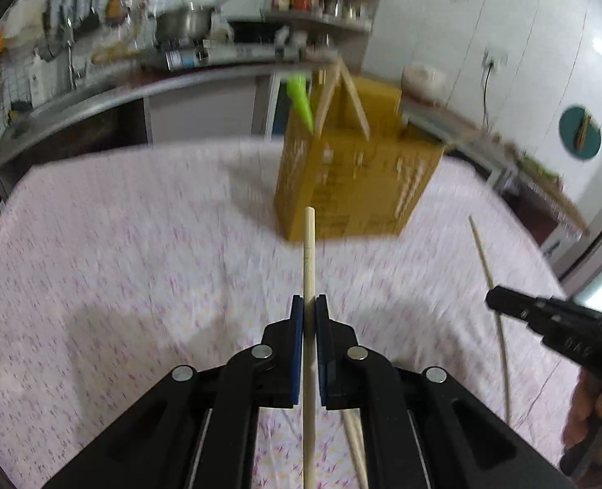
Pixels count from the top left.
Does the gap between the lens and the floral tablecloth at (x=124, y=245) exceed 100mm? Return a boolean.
True
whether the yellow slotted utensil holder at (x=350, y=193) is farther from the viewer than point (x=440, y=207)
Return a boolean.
False
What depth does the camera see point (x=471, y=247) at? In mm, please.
The camera is 334mm from point (x=471, y=247).
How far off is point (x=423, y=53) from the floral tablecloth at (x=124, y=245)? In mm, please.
Best guess: 1776mm.
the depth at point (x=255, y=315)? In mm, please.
209mm, roughly.
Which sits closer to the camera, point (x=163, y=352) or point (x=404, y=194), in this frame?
Point (x=163, y=352) is in front.
